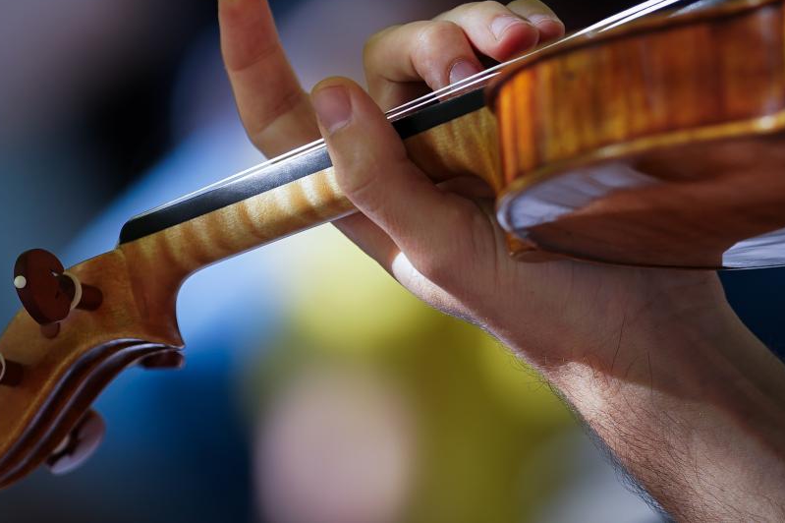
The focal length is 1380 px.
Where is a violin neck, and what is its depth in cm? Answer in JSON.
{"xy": [300, 193], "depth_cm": 44.4}
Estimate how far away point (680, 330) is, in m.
0.466
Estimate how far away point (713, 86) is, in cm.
32.1
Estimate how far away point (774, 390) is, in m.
0.463
